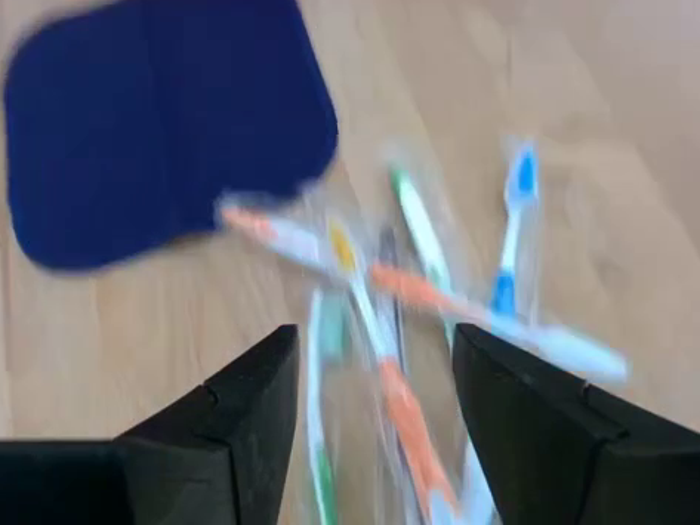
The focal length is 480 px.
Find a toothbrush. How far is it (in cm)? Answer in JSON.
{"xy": [570, 349], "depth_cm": 20.4}
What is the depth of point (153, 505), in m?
0.038
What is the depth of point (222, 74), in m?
0.280
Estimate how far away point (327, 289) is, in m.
0.227
